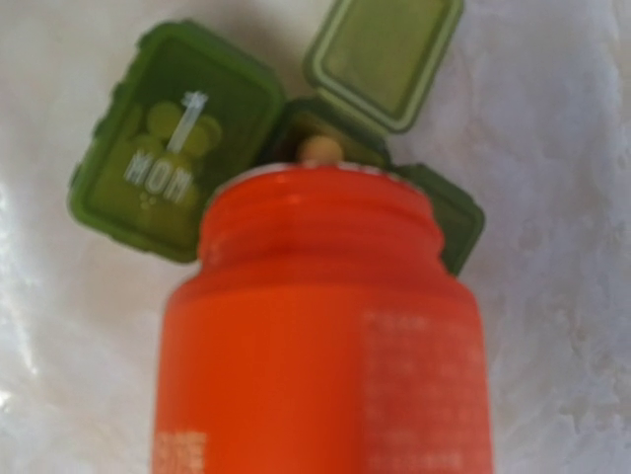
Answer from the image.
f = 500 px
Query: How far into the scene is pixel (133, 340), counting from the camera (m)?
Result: I'd say 0.12 m.
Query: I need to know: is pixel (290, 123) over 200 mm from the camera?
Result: No.
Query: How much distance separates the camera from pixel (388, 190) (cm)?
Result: It's roughly 7 cm from the lens.
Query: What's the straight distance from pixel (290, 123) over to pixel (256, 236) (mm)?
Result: roughly 35 mm
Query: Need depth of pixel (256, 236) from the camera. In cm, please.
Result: The camera is 7 cm from pixel (256, 236).
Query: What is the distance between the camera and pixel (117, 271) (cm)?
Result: Looks like 11 cm.
